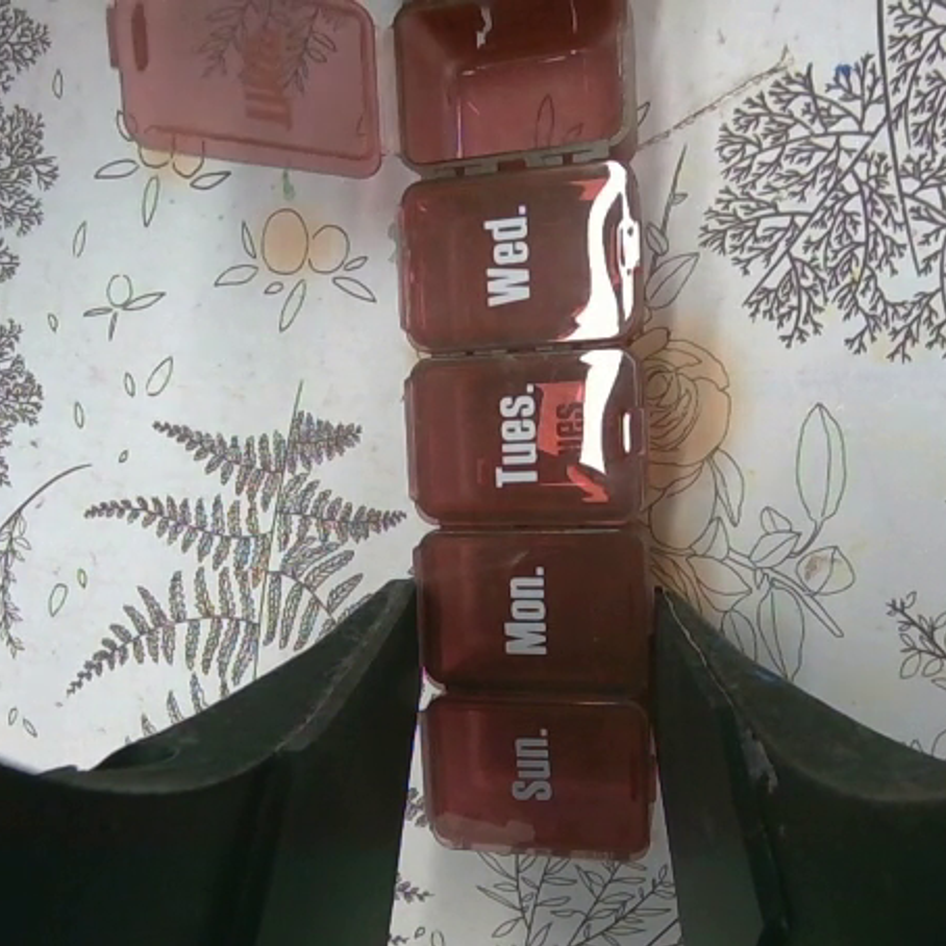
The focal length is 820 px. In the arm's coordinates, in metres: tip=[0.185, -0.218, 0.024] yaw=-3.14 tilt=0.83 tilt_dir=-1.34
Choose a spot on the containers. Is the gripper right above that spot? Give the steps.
Containers: pixel (519, 451)
Spot straight below the gripper: (536, 606)
Offset right in the image ≈ 0.001 m
Offset up in the image ≈ 0.028 m
Image right, in the arm's axes = (cos(yaw), sin(yaw)) = (cos(-3.14), sin(-3.14)) = (-1.000, -0.002)
Image up, in the arm's axes = (-sin(yaw), cos(yaw)) = (0.002, -1.000)
Move = offset right × image right + offset up × image up = 0.001 × (-1.000, -0.002) + 0.028 × (0.002, -1.000) = (-0.001, -0.028) m
New position = tip + move = (0.185, -0.218) + (-0.001, -0.028) = (0.184, -0.246) m
Length of the move = √((-0.001)² + (-0.028)²) = 0.028 m
Lined up (within 0.02 m)? 0.028 ≥ 0.02, so no
